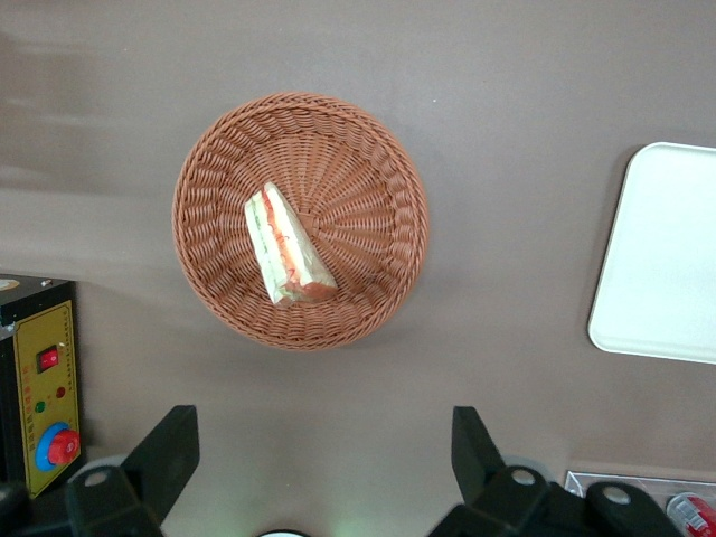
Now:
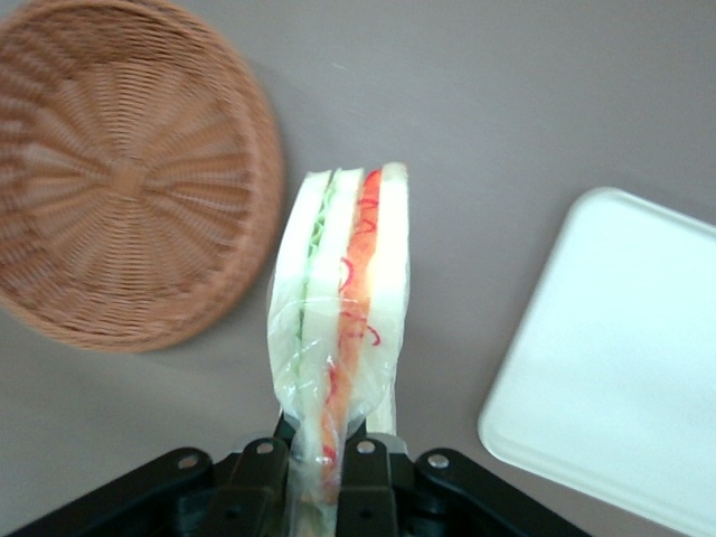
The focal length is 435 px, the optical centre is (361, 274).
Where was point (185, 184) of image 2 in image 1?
[342, 217]
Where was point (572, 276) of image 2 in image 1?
[636, 210]
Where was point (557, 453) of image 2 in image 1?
[647, 337]
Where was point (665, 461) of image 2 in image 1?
out of view
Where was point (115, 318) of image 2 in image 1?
[320, 324]
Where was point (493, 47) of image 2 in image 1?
[546, 56]
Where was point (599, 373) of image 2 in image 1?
[667, 273]
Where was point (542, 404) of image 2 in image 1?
[630, 306]
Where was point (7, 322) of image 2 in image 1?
[231, 347]
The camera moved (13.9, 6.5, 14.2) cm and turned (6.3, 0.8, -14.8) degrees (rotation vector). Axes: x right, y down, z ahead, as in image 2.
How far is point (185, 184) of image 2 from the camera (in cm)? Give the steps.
In image 1: (342, 217)
Lens distortion: small
Corrected for the turn = (342, 217) rotated by (-6.3, -0.8, 14.8) degrees = (345, 261)
Parallax in x = 345 − 185 = 160 px
Pixels from centre = 345 − 361 = -16 px
Depth = (focal length × move right − pixels from centre × move ahead) / parallax = (435 × 13.9 − (-16) × 14.2) / 160 = (6046.5 − (-227.2)) / 160 = 6273.7 / 160 = 39.2 cm
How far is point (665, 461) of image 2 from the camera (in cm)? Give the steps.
In image 1: out of view, so can't triangulate
Depth ≈ 40.0 cm
